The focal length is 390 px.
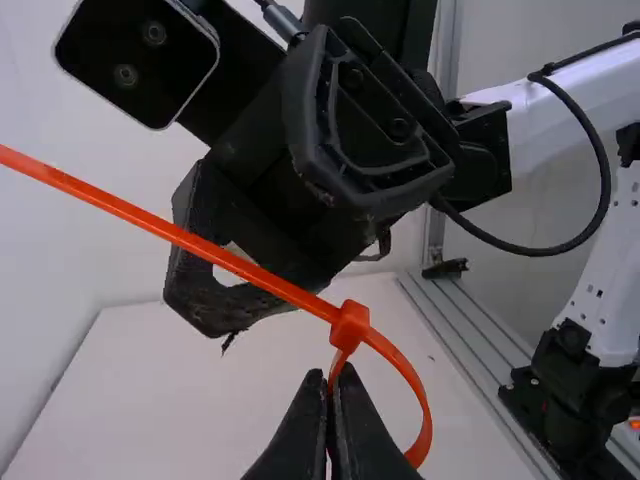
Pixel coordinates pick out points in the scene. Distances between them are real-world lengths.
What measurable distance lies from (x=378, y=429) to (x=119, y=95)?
14.5 cm

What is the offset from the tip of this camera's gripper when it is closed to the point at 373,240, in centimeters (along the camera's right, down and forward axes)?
(1.7, -3.6, 5.7)

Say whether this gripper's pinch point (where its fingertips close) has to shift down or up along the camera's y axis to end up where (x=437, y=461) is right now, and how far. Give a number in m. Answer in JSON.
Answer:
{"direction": "down", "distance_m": 0.248}

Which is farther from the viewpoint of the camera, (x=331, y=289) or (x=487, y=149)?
(x=331, y=289)

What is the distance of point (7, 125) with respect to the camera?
64.3cm

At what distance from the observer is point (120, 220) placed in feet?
2.642

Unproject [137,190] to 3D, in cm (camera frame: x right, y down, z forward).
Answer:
(-38.7, -10.8, 78.6)

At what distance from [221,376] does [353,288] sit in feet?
1.215

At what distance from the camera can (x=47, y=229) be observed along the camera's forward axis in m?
0.725

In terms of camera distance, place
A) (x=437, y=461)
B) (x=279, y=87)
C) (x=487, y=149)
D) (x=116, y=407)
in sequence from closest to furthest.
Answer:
1. (x=279, y=87)
2. (x=487, y=149)
3. (x=437, y=461)
4. (x=116, y=407)

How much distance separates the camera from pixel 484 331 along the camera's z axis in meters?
0.693

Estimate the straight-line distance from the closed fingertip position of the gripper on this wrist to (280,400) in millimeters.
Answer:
560

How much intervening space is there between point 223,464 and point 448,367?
1.257 feet

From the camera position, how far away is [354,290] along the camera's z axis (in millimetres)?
906

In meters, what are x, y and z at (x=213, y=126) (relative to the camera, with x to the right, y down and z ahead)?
(-0.051, -0.052, 0.172)

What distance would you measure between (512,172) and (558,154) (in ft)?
0.143

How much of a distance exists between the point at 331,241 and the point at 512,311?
1096 millimetres

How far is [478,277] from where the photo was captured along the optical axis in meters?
1.025

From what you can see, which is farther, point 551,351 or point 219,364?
point 219,364

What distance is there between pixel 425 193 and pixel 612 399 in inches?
16.14

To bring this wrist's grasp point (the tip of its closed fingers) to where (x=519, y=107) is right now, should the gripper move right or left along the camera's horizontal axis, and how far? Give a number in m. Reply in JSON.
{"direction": "right", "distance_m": 0.121}

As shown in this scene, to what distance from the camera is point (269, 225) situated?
14.5cm

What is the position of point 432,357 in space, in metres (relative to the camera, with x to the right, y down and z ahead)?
(0.183, 0.200, 0.685)

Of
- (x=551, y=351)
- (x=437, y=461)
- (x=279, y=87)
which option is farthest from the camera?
(x=437, y=461)

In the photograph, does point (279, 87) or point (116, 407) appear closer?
point (279, 87)

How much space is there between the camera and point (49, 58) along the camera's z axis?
2.199ft

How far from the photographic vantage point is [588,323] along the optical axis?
393mm
